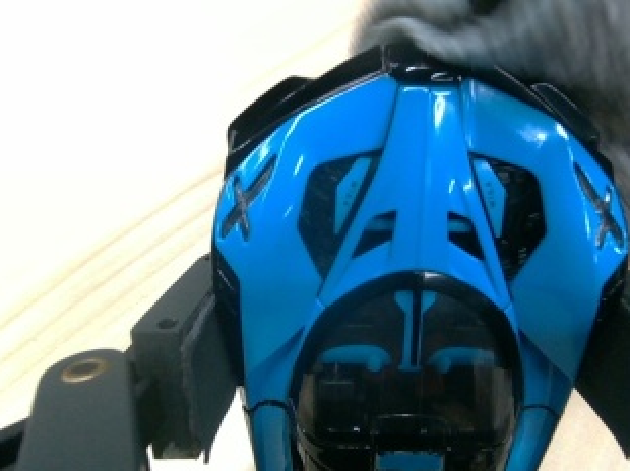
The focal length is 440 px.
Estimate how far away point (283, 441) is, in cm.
7.5
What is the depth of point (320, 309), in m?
0.07
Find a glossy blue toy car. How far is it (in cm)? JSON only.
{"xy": [419, 238], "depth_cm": 6.3}
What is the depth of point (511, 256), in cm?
6.6
